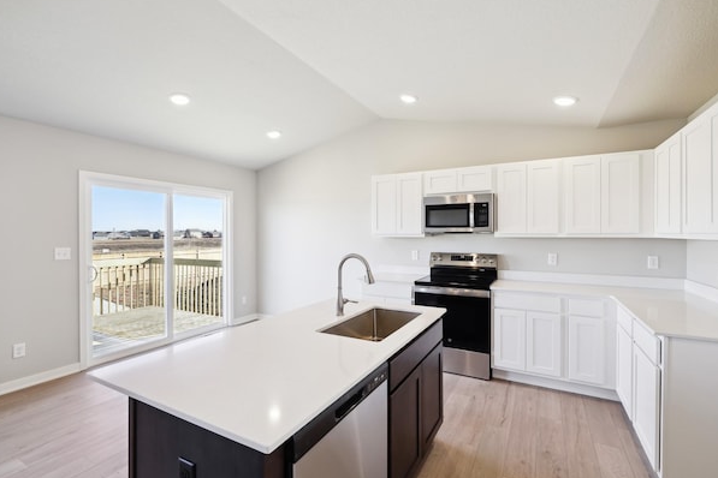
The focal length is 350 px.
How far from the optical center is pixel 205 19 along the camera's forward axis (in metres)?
2.32

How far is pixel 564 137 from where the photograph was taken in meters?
3.43

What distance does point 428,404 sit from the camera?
6.84ft

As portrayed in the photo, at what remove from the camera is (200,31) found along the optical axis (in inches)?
95.2

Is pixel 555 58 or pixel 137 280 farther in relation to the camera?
pixel 137 280

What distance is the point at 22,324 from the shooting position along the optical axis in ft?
10.6

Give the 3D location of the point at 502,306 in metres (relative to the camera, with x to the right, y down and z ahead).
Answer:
(1.34, 0.64, 3.21)

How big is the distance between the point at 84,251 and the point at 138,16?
250cm

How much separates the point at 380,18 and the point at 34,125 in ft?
10.9

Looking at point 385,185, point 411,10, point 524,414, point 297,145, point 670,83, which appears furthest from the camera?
point 297,145

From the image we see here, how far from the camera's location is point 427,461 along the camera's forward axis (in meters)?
2.14

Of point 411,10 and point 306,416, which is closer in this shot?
point 306,416

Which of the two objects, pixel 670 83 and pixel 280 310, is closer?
pixel 670 83

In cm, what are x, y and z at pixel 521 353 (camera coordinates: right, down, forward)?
(148, 105, 312)

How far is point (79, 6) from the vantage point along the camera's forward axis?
2.09m

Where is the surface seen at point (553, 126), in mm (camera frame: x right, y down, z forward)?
(1987, -1143, 3475)

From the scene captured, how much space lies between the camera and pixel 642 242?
3.09 metres

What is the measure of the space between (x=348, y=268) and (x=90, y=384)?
2933 millimetres

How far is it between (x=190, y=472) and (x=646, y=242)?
3763 millimetres

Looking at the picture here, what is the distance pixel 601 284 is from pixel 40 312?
17.4 feet

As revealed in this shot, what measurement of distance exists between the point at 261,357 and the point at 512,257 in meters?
3.04

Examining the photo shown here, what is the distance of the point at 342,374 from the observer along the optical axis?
1.29 m

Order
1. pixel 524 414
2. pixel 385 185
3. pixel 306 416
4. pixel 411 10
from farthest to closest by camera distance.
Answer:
pixel 385 185
pixel 524 414
pixel 411 10
pixel 306 416
